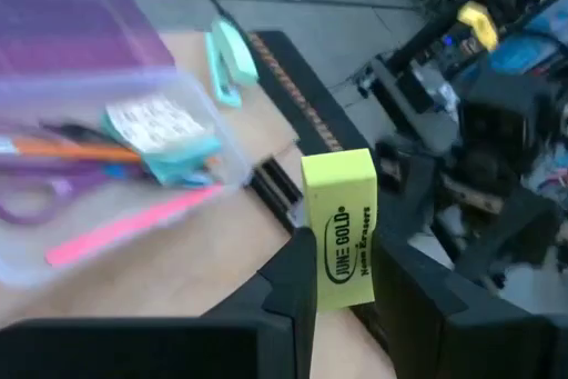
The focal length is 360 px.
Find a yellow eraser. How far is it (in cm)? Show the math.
Location: (337, 172)
Opposite edges: (313, 232), (374, 227)
Size in the image = √((374 - 313)² + (232 - 227)²) = 61 px
Physical size ≈ 1.8 cm
Distance from the camera = focal length · physical size / size in the image = 360 · 1.8 / 61 = 10.6 cm
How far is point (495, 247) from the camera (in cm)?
22.2
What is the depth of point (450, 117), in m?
1.026
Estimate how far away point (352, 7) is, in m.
3.578
